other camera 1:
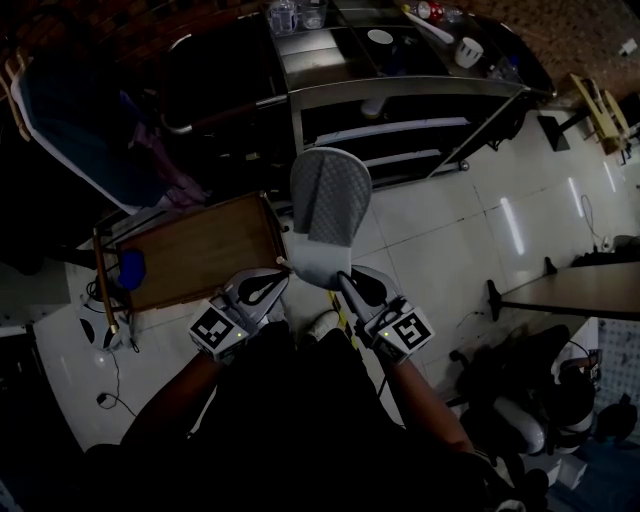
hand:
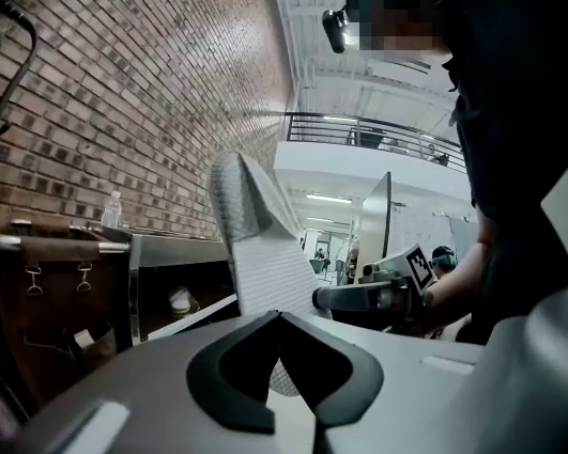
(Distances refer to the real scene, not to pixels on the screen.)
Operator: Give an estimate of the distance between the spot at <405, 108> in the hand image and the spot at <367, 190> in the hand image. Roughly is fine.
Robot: Just about 3.2 metres.
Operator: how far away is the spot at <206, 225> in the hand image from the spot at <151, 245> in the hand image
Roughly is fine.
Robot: Just about 1.0 metres.
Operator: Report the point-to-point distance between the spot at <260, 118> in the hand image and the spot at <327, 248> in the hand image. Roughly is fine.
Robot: 4.3 metres
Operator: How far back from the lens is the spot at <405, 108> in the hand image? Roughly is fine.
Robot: Its depth is about 3.4 metres.
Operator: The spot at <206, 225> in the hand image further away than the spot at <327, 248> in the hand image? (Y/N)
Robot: N
